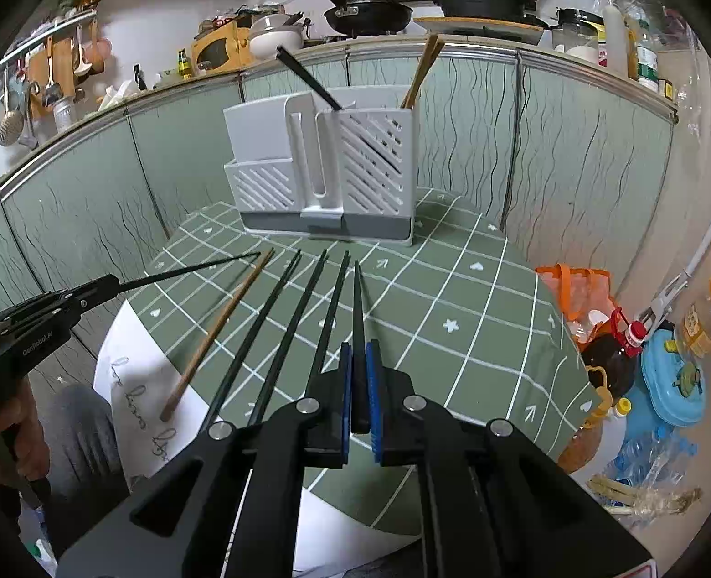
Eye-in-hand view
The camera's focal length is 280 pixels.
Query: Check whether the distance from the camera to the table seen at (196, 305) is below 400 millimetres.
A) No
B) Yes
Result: B
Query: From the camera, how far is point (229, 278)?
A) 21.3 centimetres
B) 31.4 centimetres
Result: B
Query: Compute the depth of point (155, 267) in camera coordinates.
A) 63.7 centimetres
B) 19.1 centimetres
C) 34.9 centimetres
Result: C
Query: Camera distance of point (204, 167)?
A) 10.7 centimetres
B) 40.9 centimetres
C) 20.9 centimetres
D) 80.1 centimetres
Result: D
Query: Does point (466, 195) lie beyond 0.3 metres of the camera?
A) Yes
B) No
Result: A
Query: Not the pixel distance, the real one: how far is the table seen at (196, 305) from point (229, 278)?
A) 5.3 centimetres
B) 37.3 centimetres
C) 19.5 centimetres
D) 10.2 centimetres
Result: A
